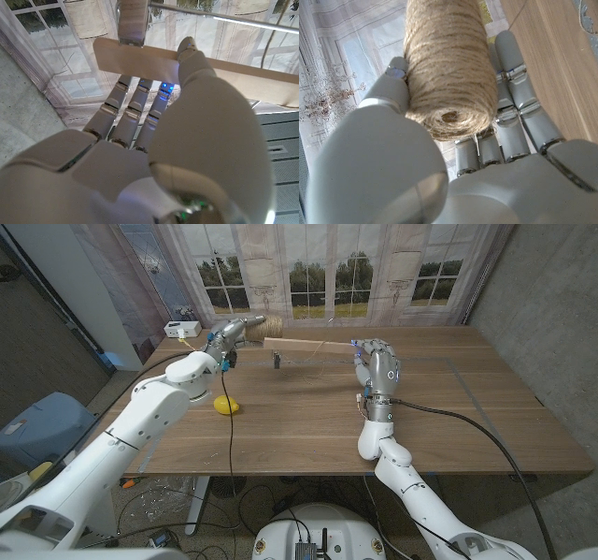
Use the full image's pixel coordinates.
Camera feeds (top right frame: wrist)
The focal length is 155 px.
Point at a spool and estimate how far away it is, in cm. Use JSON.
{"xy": [448, 62], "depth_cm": 8.7}
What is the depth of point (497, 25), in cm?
54.4
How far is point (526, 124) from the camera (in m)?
0.103
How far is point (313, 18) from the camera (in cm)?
58.1
